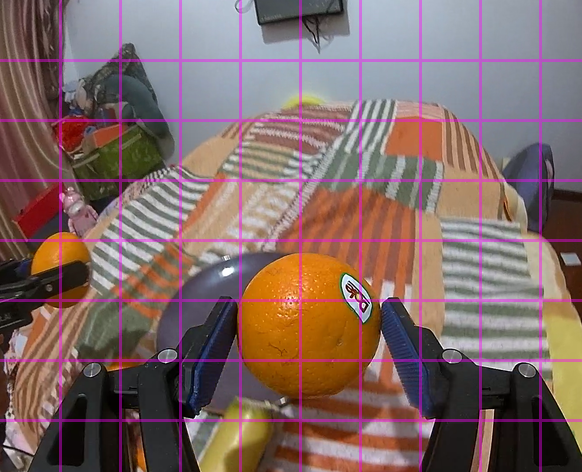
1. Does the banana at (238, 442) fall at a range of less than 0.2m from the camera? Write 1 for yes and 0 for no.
1
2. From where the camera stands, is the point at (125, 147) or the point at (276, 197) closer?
the point at (276, 197)
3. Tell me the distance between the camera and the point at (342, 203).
~0.39m
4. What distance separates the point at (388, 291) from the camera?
~0.26m
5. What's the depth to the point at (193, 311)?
~0.29m
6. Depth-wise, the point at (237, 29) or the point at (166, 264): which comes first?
the point at (166, 264)
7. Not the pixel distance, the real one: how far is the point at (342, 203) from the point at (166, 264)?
~0.27m
